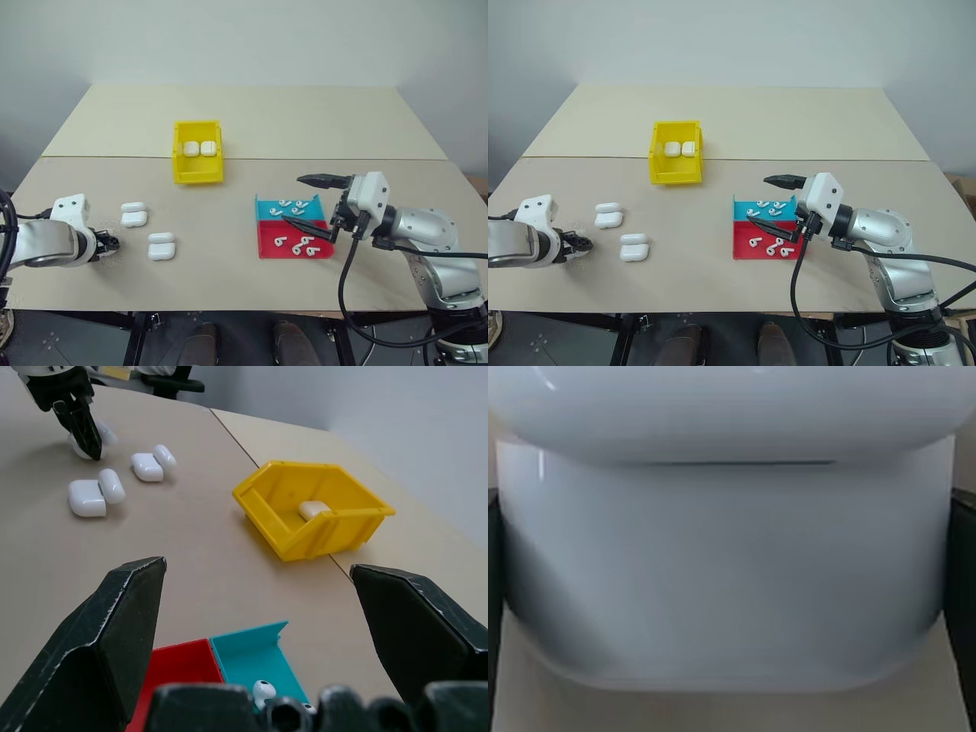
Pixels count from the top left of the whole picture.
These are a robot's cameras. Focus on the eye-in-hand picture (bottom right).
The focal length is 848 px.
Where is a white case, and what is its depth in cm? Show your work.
Position in the image: (726, 476)
Edges: (497, 469), (953, 459)
Span in pixels = sqrt((953 - 497)^2 + (469 - 459)^2) = 456 px
True span ≈ 4.6 cm
Distance from the camera = focal length * true span / span in pixels = 848 * 4.6 / 456 = 8.6 cm
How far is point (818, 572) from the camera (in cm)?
8.5
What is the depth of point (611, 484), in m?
0.084
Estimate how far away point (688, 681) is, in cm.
8.9
